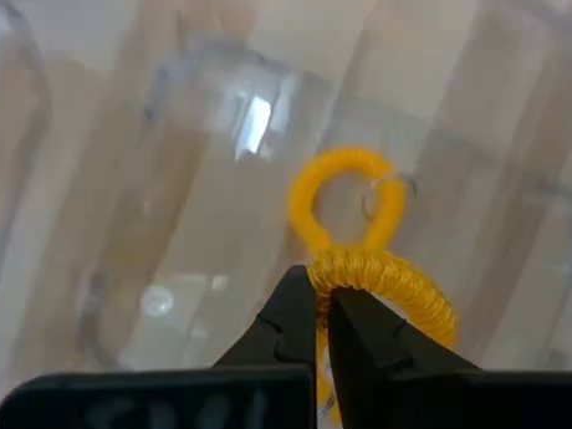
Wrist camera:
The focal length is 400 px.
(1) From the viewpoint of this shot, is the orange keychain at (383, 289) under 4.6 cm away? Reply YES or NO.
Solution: NO
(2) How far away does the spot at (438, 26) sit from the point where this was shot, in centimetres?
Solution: 18.4
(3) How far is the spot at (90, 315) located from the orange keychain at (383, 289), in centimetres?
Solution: 12.8
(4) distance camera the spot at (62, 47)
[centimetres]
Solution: 15.0
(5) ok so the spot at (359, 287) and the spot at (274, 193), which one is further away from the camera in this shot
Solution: spot at (274, 193)
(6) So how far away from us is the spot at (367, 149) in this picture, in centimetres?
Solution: 18.4
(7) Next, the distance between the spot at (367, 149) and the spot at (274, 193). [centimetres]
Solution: 4.7
